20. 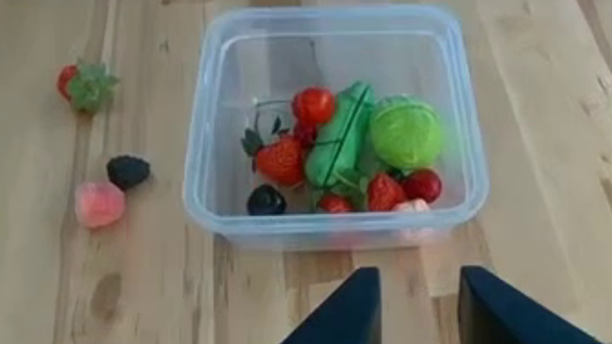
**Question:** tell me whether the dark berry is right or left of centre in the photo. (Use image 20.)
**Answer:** Left.

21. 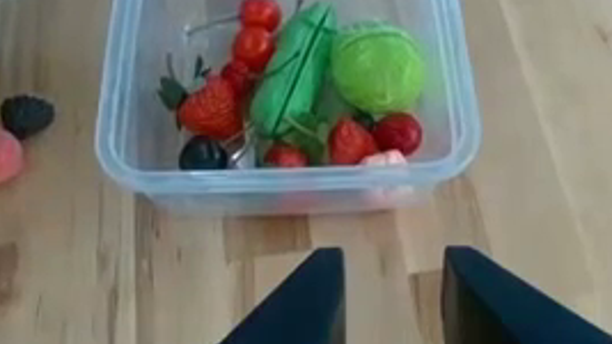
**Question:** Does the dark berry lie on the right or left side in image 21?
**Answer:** Left.

